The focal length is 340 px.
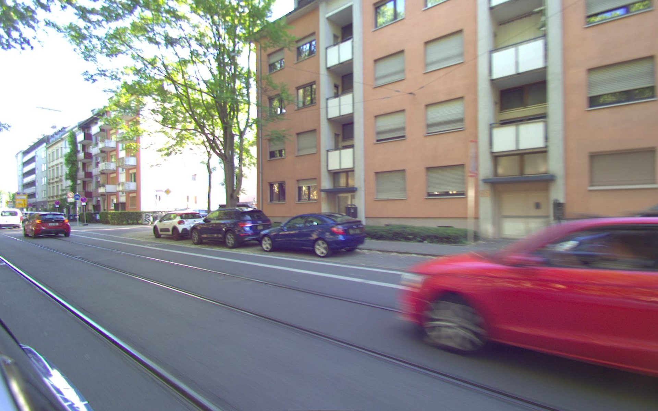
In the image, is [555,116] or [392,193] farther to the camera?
[392,193]

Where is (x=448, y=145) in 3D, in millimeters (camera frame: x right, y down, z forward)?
(5527, -2550, 15170)

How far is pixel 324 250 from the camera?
10.8m

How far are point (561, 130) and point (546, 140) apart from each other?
21.8 inches

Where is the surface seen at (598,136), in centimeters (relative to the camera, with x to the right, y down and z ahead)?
(943, -225, 1173)

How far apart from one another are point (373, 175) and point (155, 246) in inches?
433

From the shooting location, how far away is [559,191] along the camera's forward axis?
12.3 metres

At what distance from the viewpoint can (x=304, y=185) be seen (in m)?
21.3

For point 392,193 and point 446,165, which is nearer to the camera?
point 446,165

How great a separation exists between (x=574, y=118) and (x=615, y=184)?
102 inches

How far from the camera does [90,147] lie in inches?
2038

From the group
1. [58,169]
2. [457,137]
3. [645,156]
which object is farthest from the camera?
[58,169]

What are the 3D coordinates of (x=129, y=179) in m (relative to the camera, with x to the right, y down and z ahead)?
(-22.88, -2.82, 40.21)

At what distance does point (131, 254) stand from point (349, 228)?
7699mm

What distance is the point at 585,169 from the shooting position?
11950 mm

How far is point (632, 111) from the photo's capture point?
11.2m

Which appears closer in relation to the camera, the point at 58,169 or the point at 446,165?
the point at 446,165

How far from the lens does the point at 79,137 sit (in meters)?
52.0

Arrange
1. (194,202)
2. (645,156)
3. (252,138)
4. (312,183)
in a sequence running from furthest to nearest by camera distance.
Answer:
(194,202) > (252,138) > (312,183) > (645,156)

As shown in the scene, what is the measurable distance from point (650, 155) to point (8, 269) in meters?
19.7

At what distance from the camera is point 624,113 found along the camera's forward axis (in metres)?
11.3

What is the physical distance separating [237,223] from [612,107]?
14.0m

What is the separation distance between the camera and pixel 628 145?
11.2 metres
